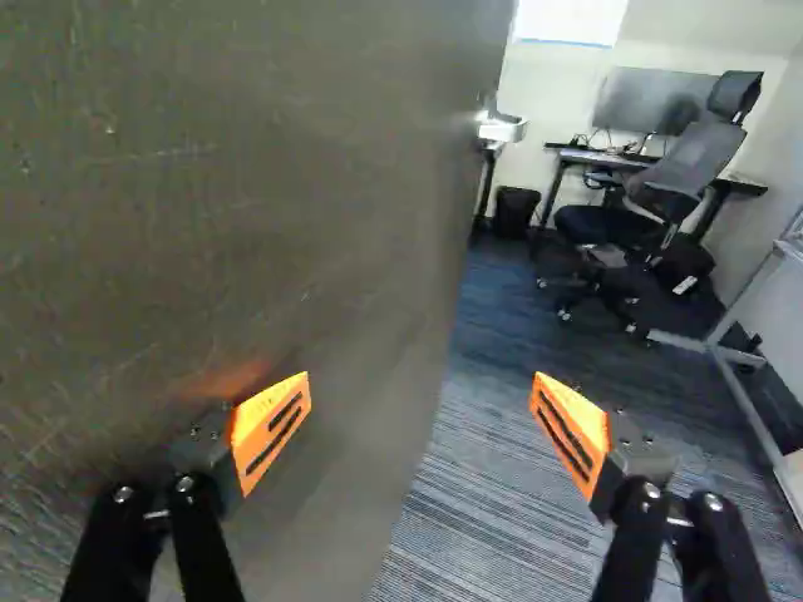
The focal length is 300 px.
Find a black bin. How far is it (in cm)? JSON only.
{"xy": [517, 203], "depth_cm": 256.3}
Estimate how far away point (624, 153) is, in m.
2.218
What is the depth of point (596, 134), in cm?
230.7
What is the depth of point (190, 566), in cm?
7.9
